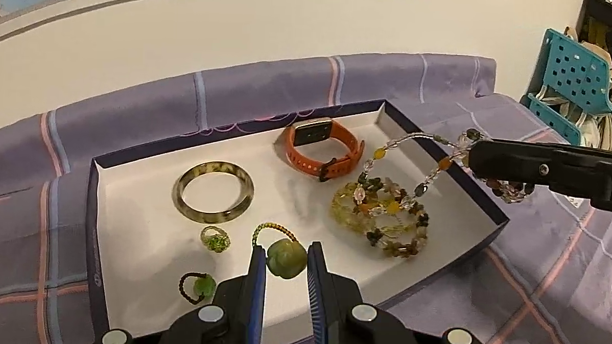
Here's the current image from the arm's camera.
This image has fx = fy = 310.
Prompt: Could you tell me whether the orange watch at [309, 131] would fit into a gap 3cm wide? Answer yes or no.
Response: No.

Prompt: Of the blue crate at [545, 113] and the orange watch at [309, 131], which has the smaller depth?
Response: The orange watch.

Prompt: How distant is the green stone pendant at [287, 258] from the orange watch at [309, 131]?
Response: About 18.3cm.

